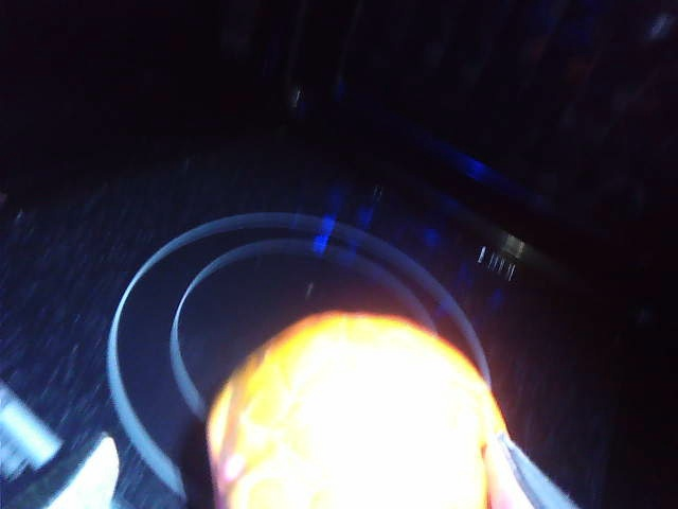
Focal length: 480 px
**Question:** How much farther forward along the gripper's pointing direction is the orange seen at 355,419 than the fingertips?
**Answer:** approximately 0.005 m

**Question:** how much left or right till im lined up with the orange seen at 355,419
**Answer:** right: 0.011 m

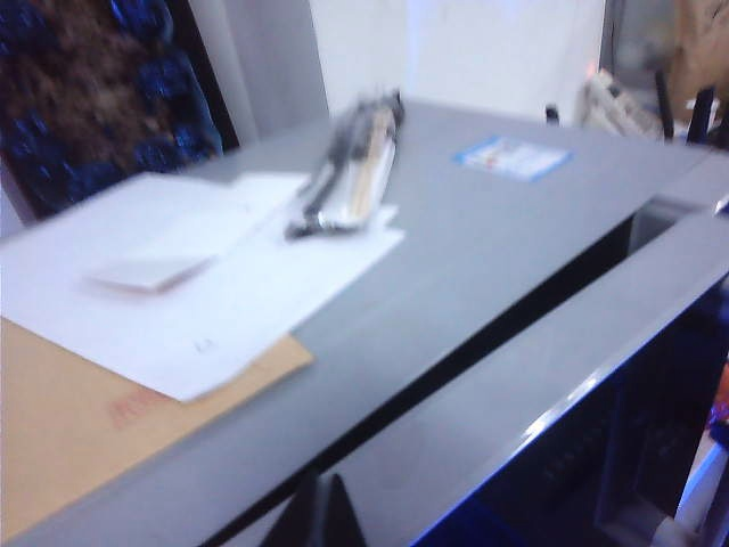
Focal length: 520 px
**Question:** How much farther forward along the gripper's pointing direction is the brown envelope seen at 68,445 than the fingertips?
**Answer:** approximately 0.058 m

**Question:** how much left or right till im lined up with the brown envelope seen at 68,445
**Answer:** left: 0.093 m

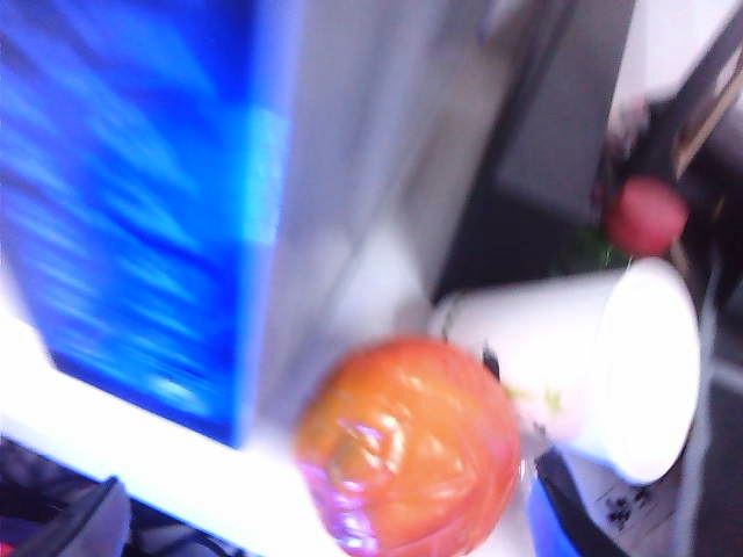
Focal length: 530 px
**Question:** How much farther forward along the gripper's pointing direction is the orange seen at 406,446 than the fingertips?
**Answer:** approximately 0.044 m

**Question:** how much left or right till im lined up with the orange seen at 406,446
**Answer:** right: 0.016 m

